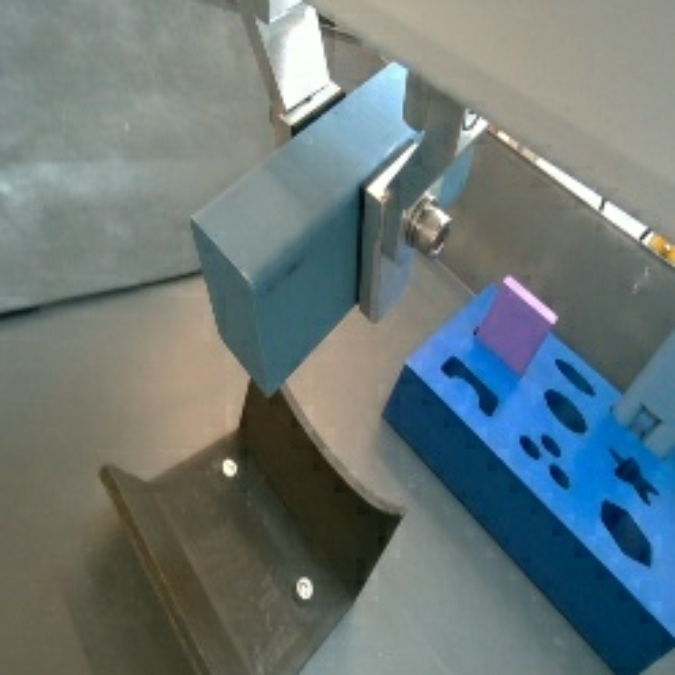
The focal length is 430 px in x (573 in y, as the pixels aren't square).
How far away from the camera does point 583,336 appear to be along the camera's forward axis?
54.2 centimetres

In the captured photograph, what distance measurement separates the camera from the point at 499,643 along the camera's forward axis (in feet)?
0.941

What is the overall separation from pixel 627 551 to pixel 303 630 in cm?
27.1

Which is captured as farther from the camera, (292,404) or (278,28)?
(292,404)

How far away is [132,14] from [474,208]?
1.481 ft

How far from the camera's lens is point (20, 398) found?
0.862 feet

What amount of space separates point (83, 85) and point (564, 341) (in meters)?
0.568

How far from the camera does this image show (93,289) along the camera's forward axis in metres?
0.334

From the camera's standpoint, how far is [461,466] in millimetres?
345

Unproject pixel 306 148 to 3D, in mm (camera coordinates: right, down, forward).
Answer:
(-10, -46, 137)

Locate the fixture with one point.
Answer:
[259,551]

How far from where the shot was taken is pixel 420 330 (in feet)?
1.631

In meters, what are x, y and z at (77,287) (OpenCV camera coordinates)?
(-0.203, -0.030, 0.325)

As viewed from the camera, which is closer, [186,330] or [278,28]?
[278,28]

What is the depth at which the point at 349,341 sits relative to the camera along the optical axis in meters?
0.433

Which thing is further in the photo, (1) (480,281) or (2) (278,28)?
(1) (480,281)

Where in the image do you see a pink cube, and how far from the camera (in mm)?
(518, 325), 400 mm

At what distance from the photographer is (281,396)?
0.266m

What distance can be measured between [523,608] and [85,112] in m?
0.448
